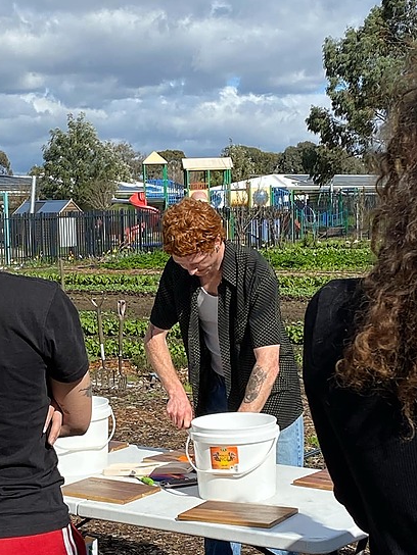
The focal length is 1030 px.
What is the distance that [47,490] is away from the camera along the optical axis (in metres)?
2.25

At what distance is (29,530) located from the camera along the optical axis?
7.16 feet

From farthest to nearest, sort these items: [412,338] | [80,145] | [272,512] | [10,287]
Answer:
1. [80,145]
2. [272,512]
3. [10,287]
4. [412,338]

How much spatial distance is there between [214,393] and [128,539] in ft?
5.68

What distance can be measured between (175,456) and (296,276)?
18.6 meters

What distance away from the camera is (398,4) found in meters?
47.9

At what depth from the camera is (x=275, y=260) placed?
28653 mm

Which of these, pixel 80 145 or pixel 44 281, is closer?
pixel 44 281

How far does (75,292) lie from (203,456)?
17778mm

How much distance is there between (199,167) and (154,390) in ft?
183

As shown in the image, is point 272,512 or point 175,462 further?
point 175,462

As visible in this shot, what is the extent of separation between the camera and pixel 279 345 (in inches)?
163

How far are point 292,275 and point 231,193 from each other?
18.8 metres

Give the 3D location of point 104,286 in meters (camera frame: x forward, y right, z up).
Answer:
(22.51, -2.27, -0.19)

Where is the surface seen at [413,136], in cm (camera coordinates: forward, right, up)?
(141, 27, 19)

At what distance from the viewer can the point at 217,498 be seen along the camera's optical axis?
144 inches

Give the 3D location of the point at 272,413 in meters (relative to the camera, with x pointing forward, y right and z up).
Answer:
(4.25, 0.26, -0.56)

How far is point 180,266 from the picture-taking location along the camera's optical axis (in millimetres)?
4258

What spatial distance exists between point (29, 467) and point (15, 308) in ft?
1.19

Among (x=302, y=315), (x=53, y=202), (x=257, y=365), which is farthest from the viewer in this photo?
(x=53, y=202)

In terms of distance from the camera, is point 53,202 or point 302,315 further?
point 53,202

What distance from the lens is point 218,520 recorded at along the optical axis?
3.37m

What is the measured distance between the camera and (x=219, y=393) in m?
4.37
